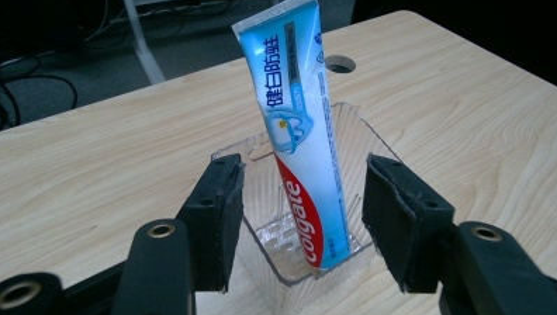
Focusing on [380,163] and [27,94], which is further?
[27,94]

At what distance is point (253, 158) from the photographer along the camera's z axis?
210 millimetres

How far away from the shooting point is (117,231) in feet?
0.883

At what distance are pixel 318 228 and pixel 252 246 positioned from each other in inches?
2.12

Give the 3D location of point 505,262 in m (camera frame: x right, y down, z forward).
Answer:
(0.043, 0.020, 0.058)

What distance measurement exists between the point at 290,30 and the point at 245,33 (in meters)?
0.031

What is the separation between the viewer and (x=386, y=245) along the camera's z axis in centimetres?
8.8

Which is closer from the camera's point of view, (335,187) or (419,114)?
(335,187)

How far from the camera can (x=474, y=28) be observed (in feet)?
2.623

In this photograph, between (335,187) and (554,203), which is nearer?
(335,187)

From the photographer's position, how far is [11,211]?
0.274 metres

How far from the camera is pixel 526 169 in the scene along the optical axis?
0.346 m

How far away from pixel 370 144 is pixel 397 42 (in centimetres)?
37.1

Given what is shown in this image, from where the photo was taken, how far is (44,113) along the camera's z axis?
122.8 centimetres

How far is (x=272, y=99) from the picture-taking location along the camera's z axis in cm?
18.1

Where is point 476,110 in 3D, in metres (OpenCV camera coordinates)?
(0.263, -0.063, 0.408)

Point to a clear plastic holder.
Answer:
[370,144]
